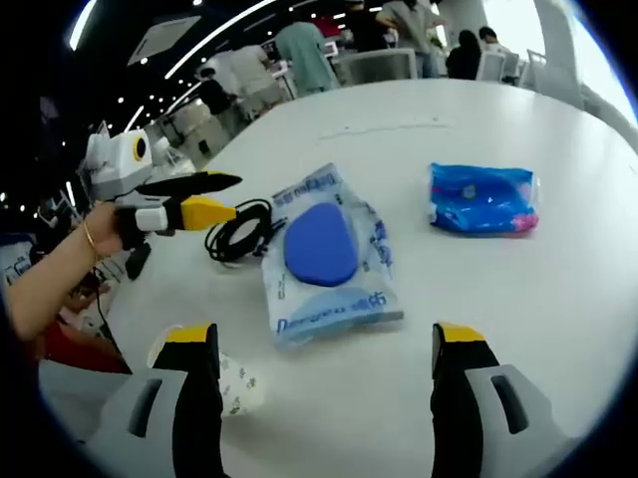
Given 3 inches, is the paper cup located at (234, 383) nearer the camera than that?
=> no
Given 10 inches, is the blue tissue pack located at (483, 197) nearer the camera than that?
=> yes
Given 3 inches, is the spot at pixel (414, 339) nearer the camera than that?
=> no
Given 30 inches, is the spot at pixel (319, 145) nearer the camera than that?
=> yes
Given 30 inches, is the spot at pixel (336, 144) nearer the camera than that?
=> yes
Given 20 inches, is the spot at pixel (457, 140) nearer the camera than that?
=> yes
